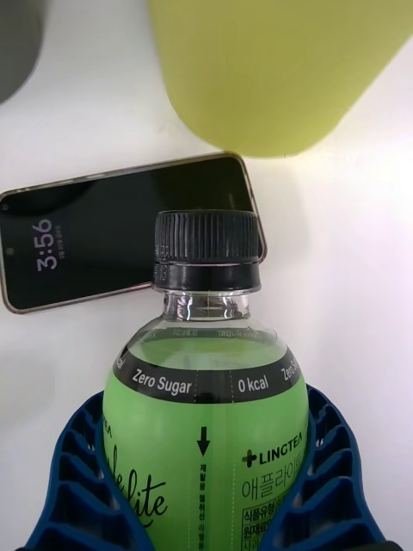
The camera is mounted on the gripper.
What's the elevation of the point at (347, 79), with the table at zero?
About 3.2 inches.
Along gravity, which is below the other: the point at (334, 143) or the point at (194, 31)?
The point at (334, 143).
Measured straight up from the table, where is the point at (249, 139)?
About 0.9 inches.
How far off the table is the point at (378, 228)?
About 0.0 inches.
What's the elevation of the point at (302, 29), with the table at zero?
About 4.6 inches.
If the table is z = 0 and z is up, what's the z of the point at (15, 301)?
About 1.5 inches.
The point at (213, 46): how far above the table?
About 3.8 inches.
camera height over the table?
About 9.4 inches.
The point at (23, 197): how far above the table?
About 1.5 inches.
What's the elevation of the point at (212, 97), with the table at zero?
About 2.1 inches.
